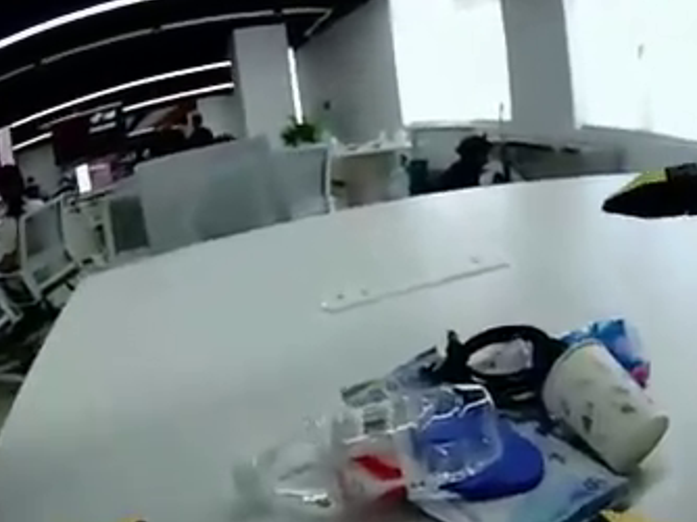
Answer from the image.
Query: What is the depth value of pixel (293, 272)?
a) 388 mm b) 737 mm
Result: b
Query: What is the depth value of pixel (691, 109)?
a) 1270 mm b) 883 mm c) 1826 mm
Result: c
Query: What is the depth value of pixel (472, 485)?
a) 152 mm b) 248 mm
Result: b
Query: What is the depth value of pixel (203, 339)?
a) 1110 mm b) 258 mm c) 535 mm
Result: c
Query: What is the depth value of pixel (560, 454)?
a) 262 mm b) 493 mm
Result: a
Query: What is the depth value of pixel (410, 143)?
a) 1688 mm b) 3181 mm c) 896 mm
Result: b
